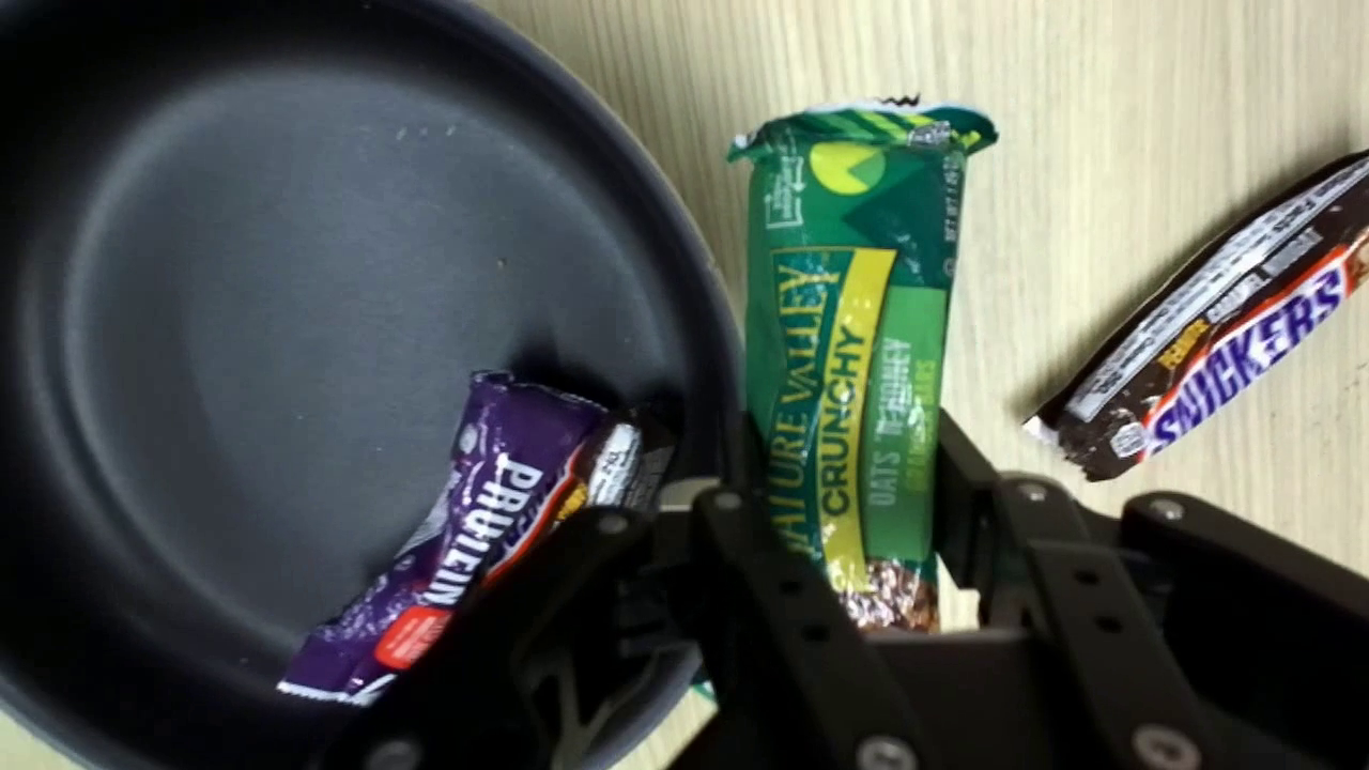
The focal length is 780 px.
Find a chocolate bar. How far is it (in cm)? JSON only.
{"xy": [1231, 321], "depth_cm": 24.7}
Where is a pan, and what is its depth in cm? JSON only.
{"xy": [322, 247], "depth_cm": 27.0}
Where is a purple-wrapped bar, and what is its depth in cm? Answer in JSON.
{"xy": [525, 439], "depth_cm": 25.6}
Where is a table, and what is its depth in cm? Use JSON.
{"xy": [1123, 106], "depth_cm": 24.9}
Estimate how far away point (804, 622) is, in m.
0.088
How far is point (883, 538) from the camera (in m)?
0.150
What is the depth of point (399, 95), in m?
0.255
